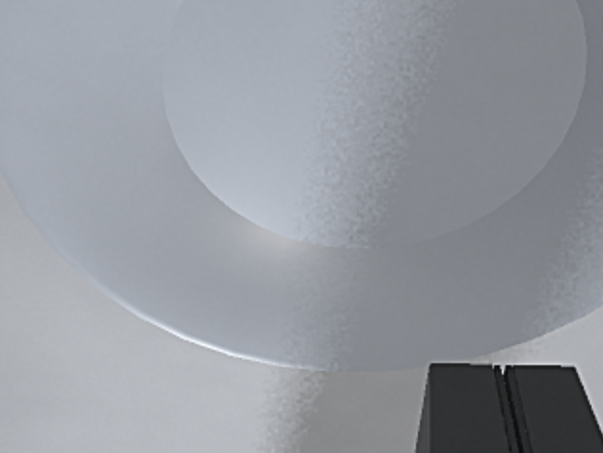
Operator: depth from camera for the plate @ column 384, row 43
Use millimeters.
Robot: I'd say 159 mm.
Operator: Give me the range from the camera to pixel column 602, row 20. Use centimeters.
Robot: Maybe 15.4 cm.
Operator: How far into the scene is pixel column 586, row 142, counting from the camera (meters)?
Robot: About 0.174 m from the camera.
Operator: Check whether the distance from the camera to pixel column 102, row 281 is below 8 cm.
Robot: no
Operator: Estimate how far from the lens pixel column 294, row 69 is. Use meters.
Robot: 0.164 m from the camera.
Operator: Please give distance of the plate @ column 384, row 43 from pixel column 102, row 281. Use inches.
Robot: Close to 3.5 in.
